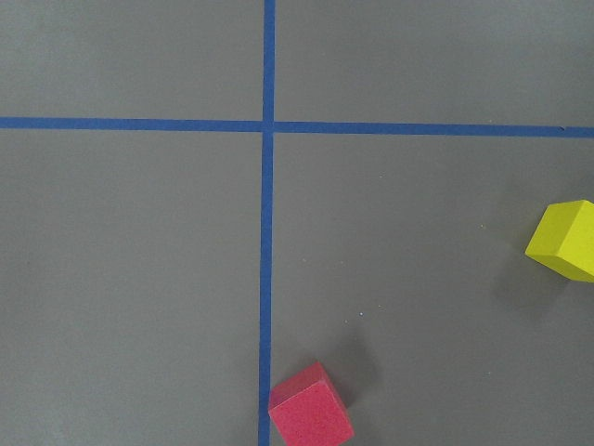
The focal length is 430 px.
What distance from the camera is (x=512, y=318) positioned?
1.252 ft

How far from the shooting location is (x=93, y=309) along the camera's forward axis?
0.373 metres

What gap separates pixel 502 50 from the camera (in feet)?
1.279

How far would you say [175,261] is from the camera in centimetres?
37.6

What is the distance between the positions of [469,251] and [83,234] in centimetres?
34.0

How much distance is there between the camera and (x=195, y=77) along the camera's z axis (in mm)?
382

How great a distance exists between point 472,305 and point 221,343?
22.4 centimetres

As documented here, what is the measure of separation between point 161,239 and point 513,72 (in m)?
0.350

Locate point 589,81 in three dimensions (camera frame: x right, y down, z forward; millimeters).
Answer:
(267, -131, 391)

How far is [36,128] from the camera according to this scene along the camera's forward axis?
37.7 centimetres

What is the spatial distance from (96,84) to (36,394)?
0.275 m

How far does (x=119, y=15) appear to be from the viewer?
383mm

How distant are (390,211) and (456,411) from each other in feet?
0.605

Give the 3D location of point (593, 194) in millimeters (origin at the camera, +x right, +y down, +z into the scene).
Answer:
(268, -27, 387)

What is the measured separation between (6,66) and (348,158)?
313 millimetres

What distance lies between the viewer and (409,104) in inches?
15.20

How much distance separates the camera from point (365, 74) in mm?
386

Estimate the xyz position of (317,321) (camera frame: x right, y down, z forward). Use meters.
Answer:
(0.018, 0.085, 0.377)
